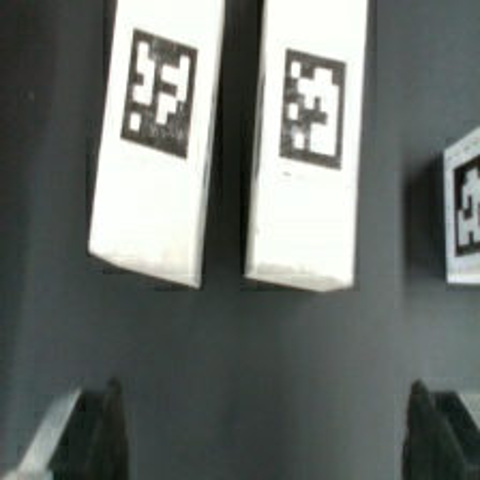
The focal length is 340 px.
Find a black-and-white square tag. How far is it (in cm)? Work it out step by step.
Pixel: (157, 114)
Edges: (126, 90), (192, 98)
Span in the image = √((192 - 126)² + (98 - 90)²) = 66 px
Real span ≈ 1.9 cm
Depth = focal length · real span / span in the image = 340 · 1.9 / 66 = 9.8 cm
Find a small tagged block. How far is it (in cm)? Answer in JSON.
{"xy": [461, 159], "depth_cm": 12.8}
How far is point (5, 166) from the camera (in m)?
0.125
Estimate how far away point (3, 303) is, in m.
0.122
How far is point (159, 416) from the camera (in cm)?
12.3
